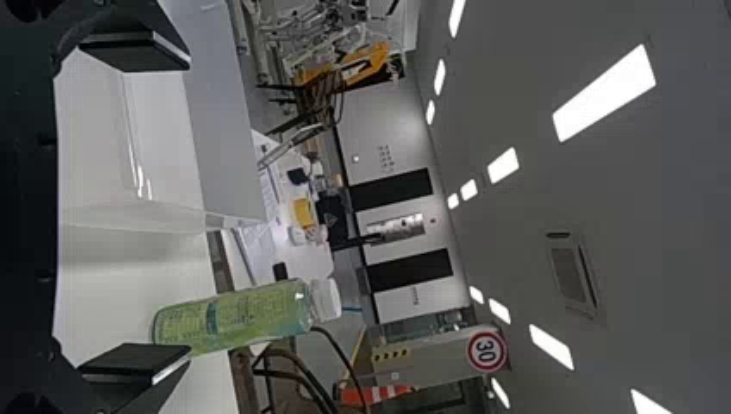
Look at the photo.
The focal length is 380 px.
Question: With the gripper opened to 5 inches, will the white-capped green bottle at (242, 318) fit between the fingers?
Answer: yes

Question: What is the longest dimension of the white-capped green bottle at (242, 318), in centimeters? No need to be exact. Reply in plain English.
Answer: Based on the photo, the length of the white-capped green bottle at (242, 318) is estimated at 18 centimeters.

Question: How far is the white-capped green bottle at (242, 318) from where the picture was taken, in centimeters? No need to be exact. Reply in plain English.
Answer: From where the picture was taken, the white-capped green bottle at (242, 318) is about 35 centimeters away.

